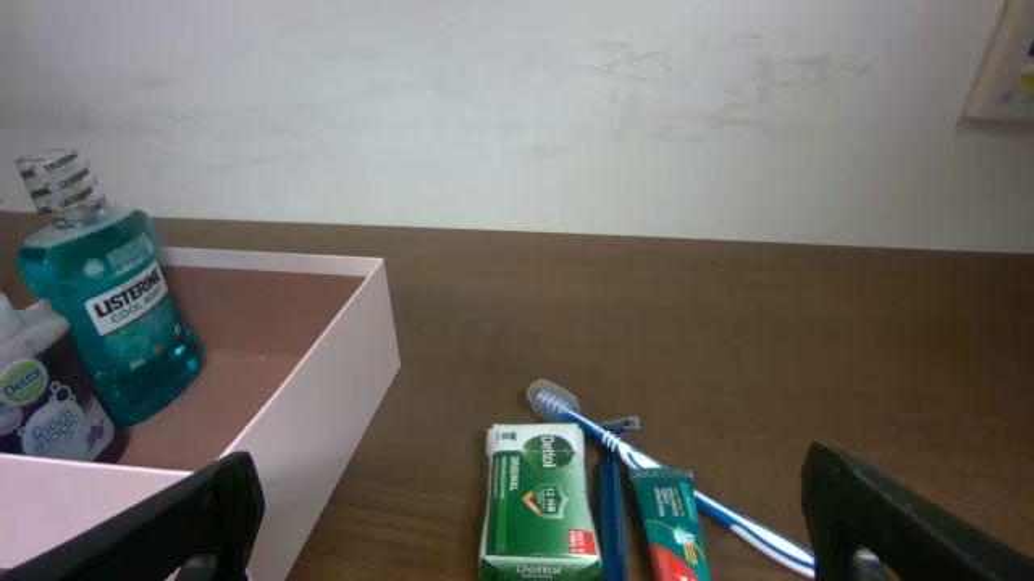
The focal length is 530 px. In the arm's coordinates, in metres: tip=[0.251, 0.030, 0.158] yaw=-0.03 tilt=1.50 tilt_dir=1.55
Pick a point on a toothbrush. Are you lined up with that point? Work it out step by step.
Toothbrush: at (554, 404)
Going straight down, the gripper lands: below the picture
Error right in the picture ≈ 0.022 m
Error up in the picture ≈ 0.191 m
Picture right, in the arm's axes = (cos(yaw), sin(yaw)) = (cos(-0.03), sin(-0.03)) = (1.000, -0.030)
Picture up, in the arm's axes = (-sin(yaw), cos(yaw)) = (0.030, 1.000)
Move = error right × picture right + error up × picture up = 0.022 × (1.000, -0.030) + 0.191 × (0.030, 1.000) = (0.028, 0.190) m
Target = tip + move = (0.251, 0.030) + (0.028, 0.190) = (0.279, 0.220) m
Length of the move = √(0.028² + 0.190²) = 0.192 m
Lined up (within 0.02 m)? 0.192 ≥ 0.02, so no
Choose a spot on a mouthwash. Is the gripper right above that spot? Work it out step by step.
Mouthwash: at (88, 259)
Going straight down, the gripper lands: below the picture
Error right in the picture ≈ -0.250 m
Error up in the picture ≈ 0.205 m
Picture right, in the arm's axes = (cos(yaw), sin(yaw)) = (cos(-0.03), sin(-0.03)) = (1.000, -0.030)
Picture up, in the arm's axes = (-sin(yaw), cos(yaw)) = (0.030, 1.000)
Move = error right × picture right + error up × picture up = -0.250 × (1.000, -0.030) + 0.205 × (0.030, 1.000) = (-0.244, 0.212) m
Target = tip + move = (0.251, 0.030) + (-0.244, 0.212) = (0.007, 0.242) m
Length of the move = √((-0.244)² + 0.212²) = 0.323 m
Lined up (within 0.02 m)? 0.323 ≥ 0.02, so no
